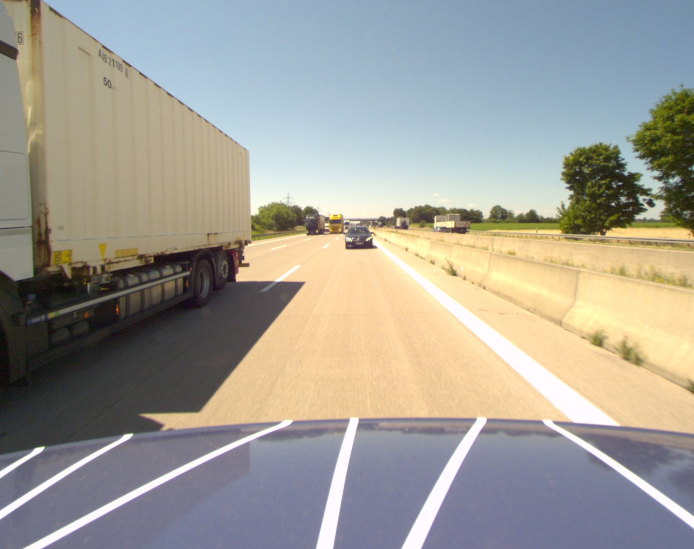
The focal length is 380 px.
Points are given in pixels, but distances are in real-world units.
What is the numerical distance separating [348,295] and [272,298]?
181 centimetres

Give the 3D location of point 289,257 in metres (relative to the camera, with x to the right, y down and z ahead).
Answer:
(-3.15, -1.01, 20.63)

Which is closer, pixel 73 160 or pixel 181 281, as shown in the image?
pixel 73 160

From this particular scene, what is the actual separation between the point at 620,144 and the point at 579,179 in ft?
16.5

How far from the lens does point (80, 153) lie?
4120 mm

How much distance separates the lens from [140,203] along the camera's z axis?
5331 mm

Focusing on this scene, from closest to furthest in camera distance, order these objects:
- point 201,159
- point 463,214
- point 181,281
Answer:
1. point 181,281
2. point 201,159
3. point 463,214

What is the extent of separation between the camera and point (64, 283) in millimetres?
4044

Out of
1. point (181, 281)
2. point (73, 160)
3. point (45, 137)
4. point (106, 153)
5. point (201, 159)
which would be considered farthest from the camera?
point (201, 159)

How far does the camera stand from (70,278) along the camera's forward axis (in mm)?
4056

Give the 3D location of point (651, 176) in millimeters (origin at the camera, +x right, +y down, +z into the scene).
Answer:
(25112, -8006, 29730)

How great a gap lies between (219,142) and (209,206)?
1.69 m

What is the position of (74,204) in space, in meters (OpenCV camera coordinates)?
(-2.95, -0.77, 4.08)

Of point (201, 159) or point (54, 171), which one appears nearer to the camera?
point (54, 171)

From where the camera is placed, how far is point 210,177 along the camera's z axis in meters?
7.85

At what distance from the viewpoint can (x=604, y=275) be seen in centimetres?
787

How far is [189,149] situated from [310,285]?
5011mm

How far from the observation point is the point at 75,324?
13.9ft

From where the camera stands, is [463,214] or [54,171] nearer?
[54,171]

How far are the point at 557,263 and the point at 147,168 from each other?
949 centimetres

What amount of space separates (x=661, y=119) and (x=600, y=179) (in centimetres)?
1058

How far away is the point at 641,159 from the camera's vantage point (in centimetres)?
2842

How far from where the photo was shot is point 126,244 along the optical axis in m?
5.02
